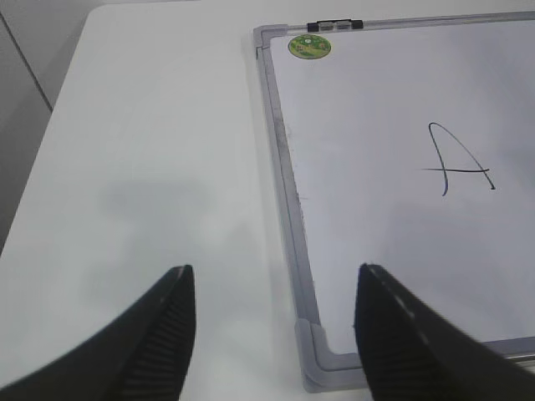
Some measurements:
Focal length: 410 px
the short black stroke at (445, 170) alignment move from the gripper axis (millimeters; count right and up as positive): (+165, -55)
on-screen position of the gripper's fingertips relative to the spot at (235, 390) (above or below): above
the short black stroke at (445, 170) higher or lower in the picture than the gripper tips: higher
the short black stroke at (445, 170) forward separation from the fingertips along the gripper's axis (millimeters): 274
